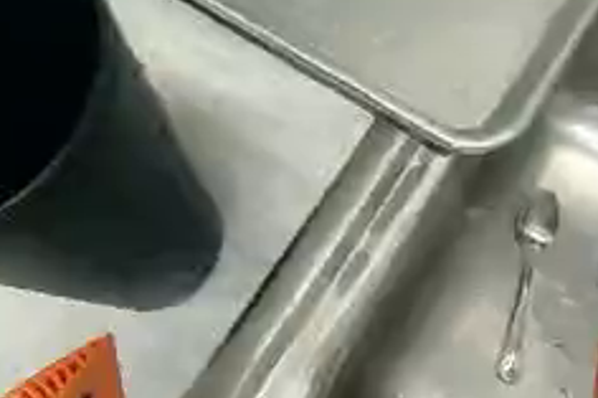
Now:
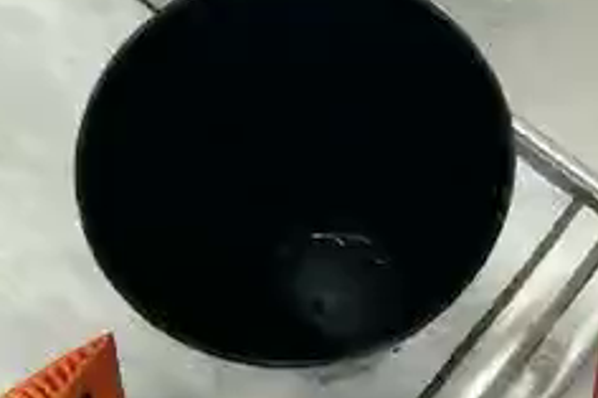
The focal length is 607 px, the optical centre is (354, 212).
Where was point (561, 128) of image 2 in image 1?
[357, 51]
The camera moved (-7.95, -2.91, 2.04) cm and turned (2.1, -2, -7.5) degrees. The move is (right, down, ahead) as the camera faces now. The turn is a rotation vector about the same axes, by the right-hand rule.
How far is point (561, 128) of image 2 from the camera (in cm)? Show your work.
Match in image 1: (357, 51)
Lens distortion: small
With the camera's turn undone = (357, 51) rotated by (-2.1, 2, 7.5) degrees = (397, 77)
Parallax in x = 397 − 561 = -164 px
Pixels from centre = 397 − 354 = 43 px
Depth = (focal length × move right − pixels from centre × move ahead) / parallax = (607 × (-7.95) − 43 × 2.04) / (-164) = (-4825.65 − 87.72) / (-164) = -4913.37 / (-164) = 30.0 cm
